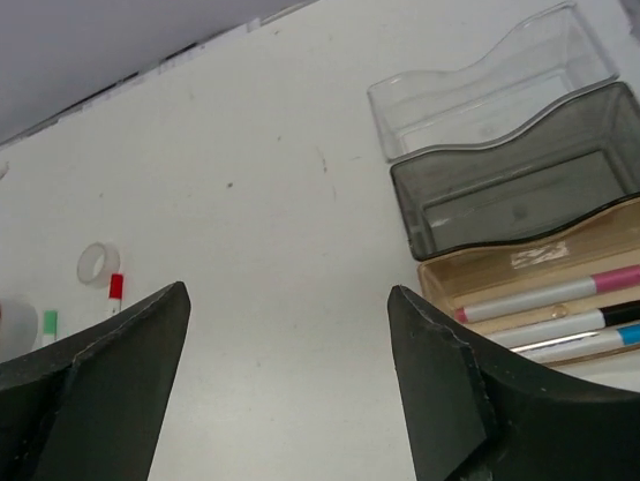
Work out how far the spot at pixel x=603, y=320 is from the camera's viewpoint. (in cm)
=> 29.6cm.
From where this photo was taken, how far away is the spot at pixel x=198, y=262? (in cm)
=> 47.2cm.
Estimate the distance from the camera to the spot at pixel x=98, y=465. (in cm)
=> 8.5cm.
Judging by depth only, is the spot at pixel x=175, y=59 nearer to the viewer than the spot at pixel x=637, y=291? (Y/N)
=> N.
